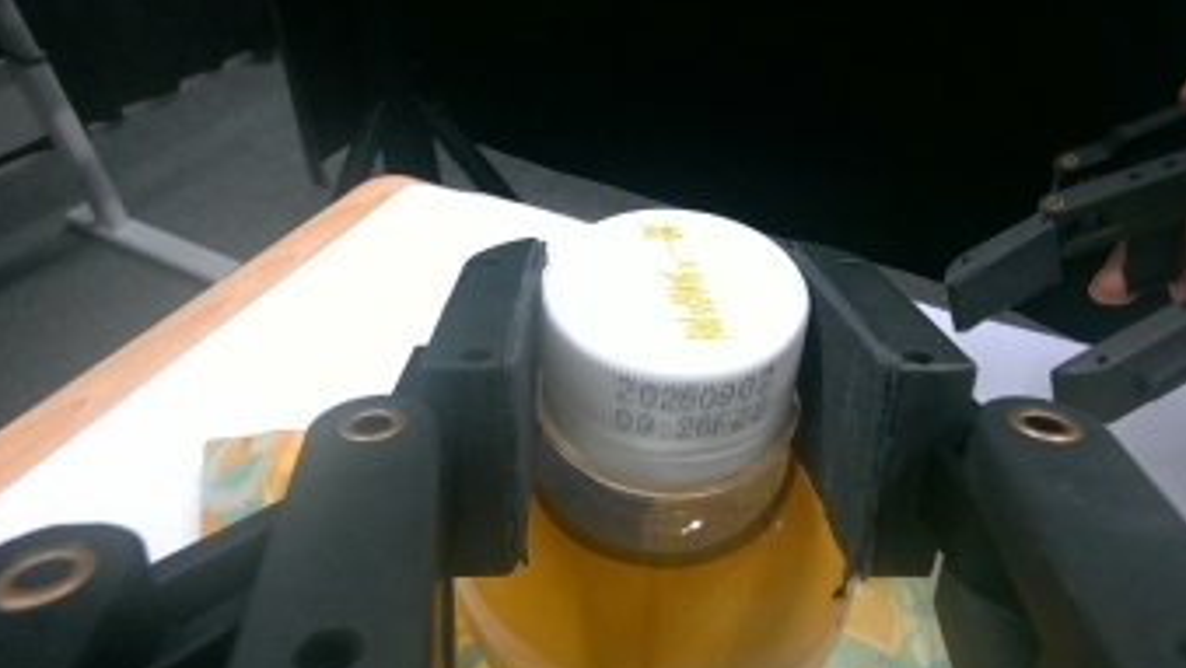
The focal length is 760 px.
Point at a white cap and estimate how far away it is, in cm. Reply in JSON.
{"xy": [669, 288], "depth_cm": 9.7}
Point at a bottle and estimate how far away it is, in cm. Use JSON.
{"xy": [659, 627], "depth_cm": 9.8}
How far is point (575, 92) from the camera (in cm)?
129.8
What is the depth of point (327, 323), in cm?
40.5
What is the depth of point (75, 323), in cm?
143.3
